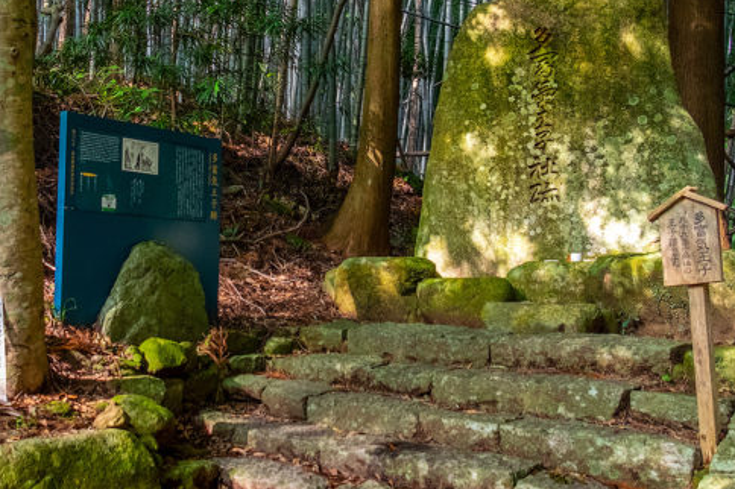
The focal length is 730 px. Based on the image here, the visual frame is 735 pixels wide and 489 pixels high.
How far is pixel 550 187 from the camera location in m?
5.11

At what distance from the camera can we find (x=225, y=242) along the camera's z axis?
20.3 feet

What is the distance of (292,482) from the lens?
3060 mm

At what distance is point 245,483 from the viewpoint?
312 cm

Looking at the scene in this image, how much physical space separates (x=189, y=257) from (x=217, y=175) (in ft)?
1.92

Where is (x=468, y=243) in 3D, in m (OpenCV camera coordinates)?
(0.70, -0.01, 5.31)

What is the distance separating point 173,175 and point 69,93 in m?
2.56

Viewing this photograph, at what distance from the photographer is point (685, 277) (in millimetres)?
2977

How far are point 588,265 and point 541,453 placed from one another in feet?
5.70

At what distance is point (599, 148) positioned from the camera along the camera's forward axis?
5.02m

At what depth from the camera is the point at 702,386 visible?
9.23ft

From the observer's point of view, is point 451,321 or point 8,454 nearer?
point 8,454

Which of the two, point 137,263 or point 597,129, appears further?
point 597,129

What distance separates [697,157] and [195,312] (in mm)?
3270

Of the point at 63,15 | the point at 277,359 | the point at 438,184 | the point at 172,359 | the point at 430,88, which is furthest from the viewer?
the point at 430,88

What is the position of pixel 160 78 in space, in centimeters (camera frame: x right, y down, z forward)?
(-189, -152, 648)

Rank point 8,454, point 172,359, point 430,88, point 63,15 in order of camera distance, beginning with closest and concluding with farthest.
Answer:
1. point 8,454
2. point 172,359
3. point 63,15
4. point 430,88

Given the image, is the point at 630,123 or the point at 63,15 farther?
the point at 63,15

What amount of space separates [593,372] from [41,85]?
5.10 m

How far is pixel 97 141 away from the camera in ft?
12.5

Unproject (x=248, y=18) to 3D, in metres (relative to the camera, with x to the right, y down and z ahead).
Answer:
(-1.14, -2.14, 6.83)

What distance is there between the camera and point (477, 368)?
13.0ft

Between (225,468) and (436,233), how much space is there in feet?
8.80
